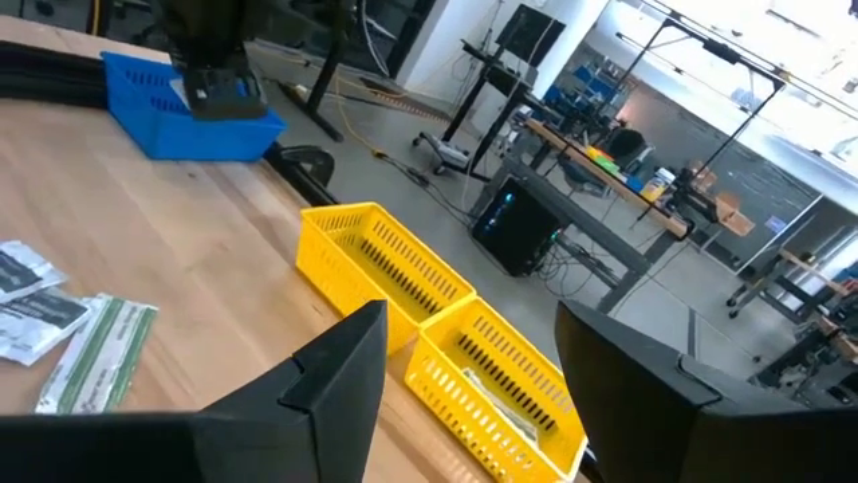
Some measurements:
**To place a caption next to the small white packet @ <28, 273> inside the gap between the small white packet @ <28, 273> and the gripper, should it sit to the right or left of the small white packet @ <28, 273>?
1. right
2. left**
1.

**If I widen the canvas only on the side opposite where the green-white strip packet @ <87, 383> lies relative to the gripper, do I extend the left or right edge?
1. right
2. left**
1.

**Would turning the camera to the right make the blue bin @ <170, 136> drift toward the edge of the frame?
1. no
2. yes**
2.

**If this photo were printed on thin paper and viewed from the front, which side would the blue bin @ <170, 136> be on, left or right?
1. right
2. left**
2.

